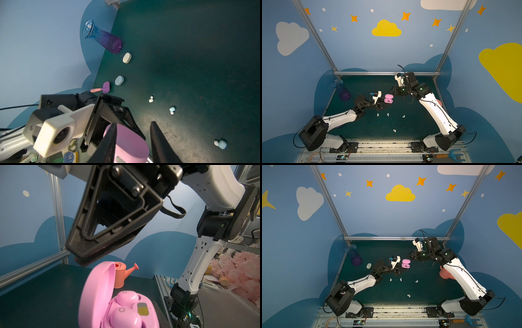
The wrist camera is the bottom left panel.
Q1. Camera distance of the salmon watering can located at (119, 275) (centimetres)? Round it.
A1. I'd say 47 cm.

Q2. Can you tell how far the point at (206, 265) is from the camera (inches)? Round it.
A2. Roughly 12 in from the viewpoint.

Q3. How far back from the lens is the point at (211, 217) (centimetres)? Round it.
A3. It's about 28 cm away.

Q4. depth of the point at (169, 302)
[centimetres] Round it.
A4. The point at (169, 302) sits about 45 cm away.

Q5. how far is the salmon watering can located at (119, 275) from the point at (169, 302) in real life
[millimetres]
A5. That's roughly 280 mm.

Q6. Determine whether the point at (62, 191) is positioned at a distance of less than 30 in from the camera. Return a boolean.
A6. True

